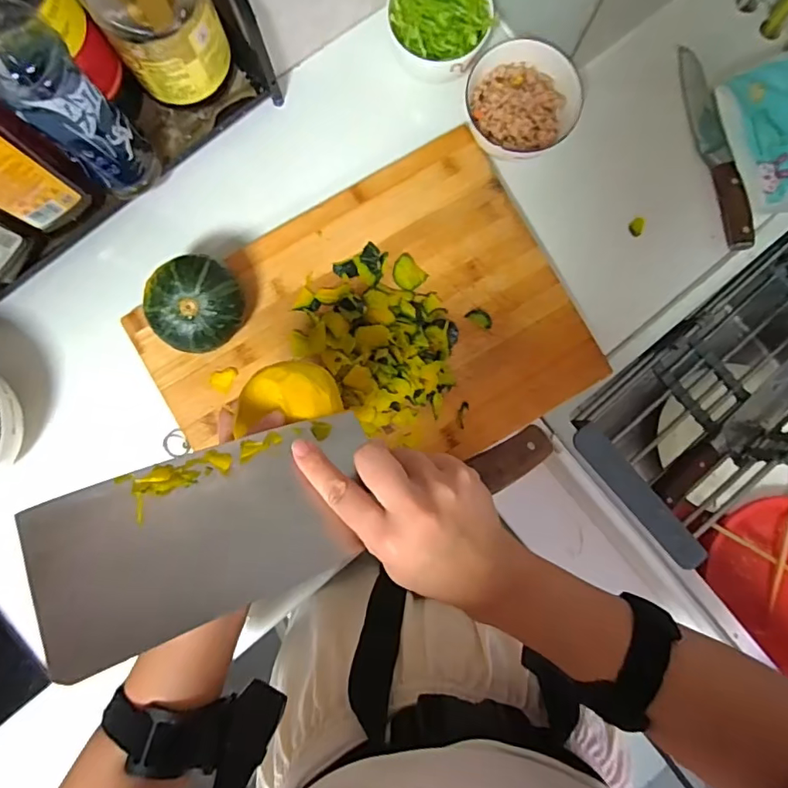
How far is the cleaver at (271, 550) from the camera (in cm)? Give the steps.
Opposite edges: (35, 624), (546, 437)
Physical span parallel to the image plane: about 32.5 cm
Span in pixels = sqrt((546 - 35)^2 + (624 - 437)^2) = 544 px
Focal length: about 510 px
Depth = focal length * physical span / span in pixels = 510 * 32.5 / 544 = 30.5 cm
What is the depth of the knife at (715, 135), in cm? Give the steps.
Opposite edges: (679, 46), (747, 249)
Physical span parallel to the image plane: about 22.8 cm
Span in pixels = sqrt((747 - 679)^2 + (249 - 46)^2) = 214 px
Depth = focal length * physical span / span in pixels = 510 * 22.8 / 214 = 54.3 cm
